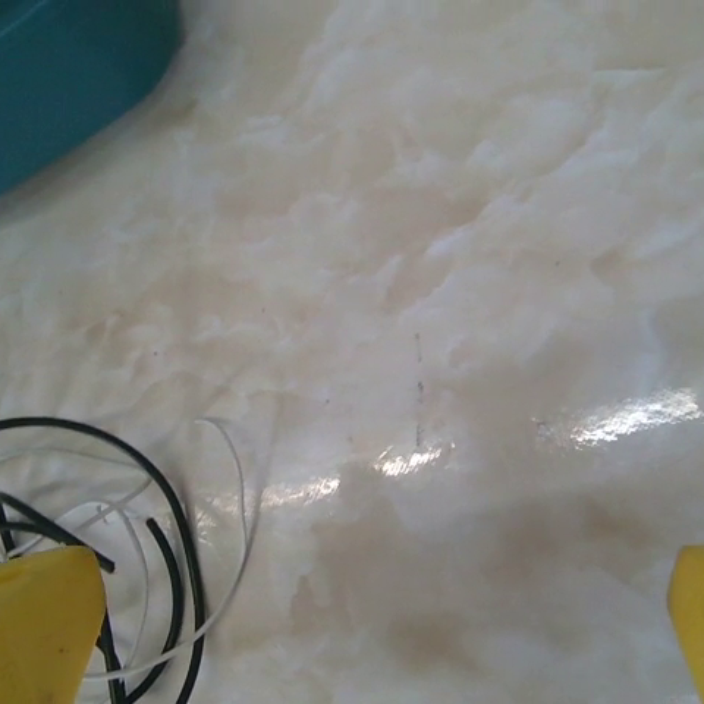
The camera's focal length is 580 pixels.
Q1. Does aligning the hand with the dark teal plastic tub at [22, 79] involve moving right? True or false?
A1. false

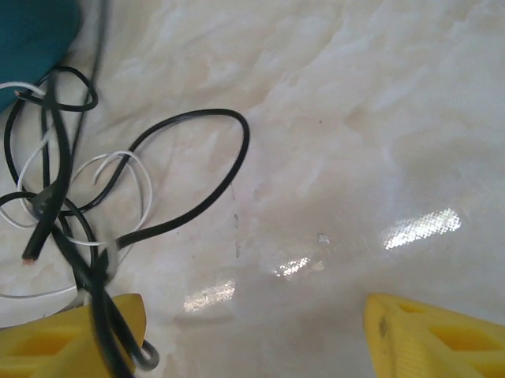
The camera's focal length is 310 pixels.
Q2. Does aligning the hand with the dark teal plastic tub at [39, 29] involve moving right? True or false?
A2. false

